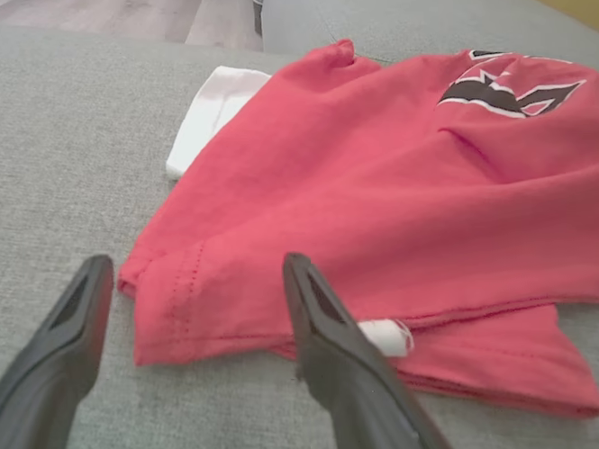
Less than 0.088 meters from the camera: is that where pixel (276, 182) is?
No.
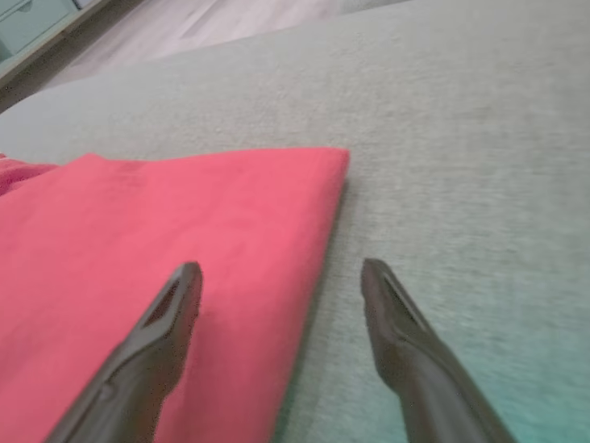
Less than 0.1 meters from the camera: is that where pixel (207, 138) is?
No.
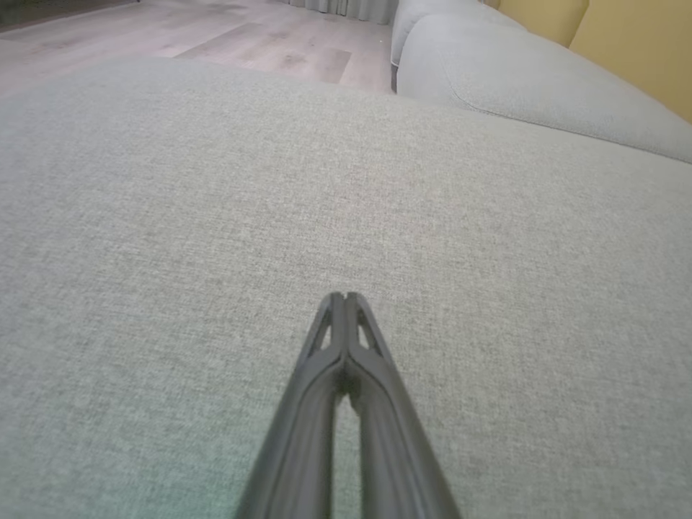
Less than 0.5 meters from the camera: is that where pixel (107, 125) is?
Yes.
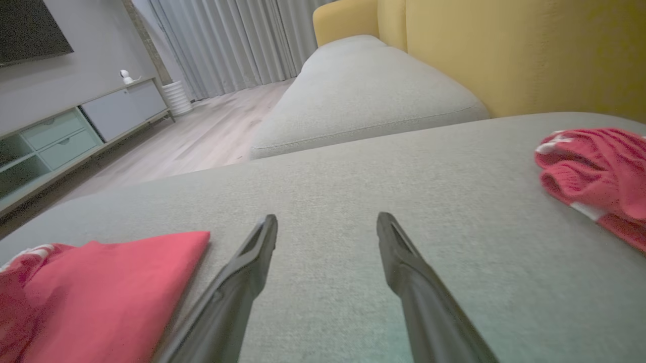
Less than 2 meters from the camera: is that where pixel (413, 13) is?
Yes.
